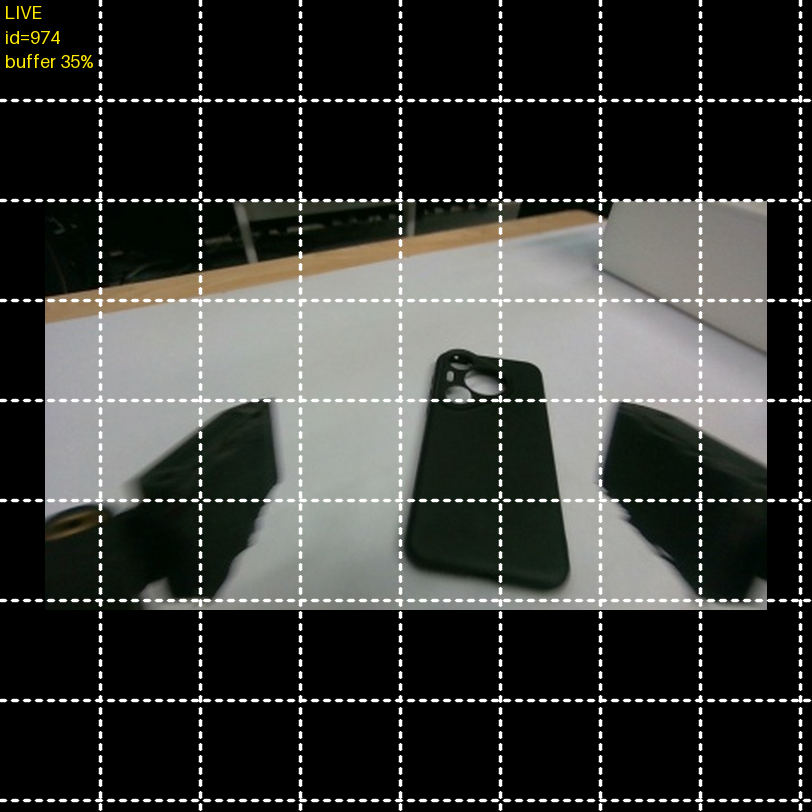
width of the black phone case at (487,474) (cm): 7.7
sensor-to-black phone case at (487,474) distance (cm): 20.6
